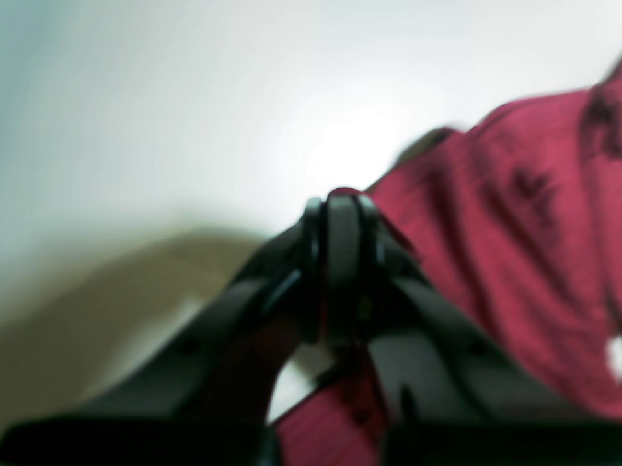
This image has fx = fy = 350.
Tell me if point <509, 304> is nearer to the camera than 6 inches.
No.
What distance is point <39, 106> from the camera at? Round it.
5 inches.
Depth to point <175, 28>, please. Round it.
6 inches.
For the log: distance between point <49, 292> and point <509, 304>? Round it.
9 inches.
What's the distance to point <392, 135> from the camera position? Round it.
7 inches.
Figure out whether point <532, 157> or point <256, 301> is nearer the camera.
Point <256, 301>.
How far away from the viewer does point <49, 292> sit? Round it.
5 inches.
